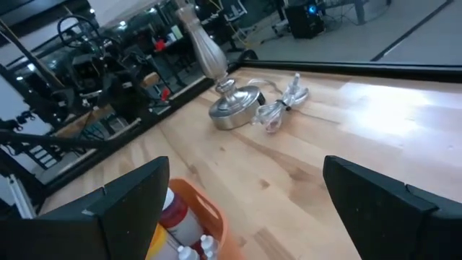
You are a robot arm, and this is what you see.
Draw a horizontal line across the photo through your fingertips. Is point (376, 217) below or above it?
below

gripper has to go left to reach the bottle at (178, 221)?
yep

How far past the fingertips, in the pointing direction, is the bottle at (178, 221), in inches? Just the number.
4.1

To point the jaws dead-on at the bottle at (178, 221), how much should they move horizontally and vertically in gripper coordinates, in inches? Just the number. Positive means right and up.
-2.6, -4.9

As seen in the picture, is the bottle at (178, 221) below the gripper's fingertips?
yep

